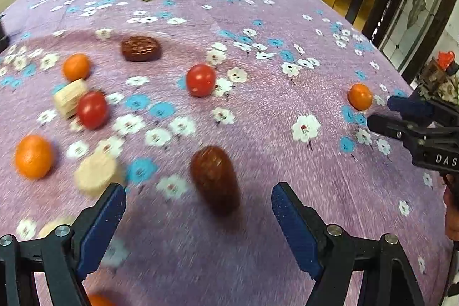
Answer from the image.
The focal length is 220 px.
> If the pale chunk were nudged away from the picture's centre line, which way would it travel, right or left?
Left.
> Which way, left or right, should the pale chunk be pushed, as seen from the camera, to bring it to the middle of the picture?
Right.
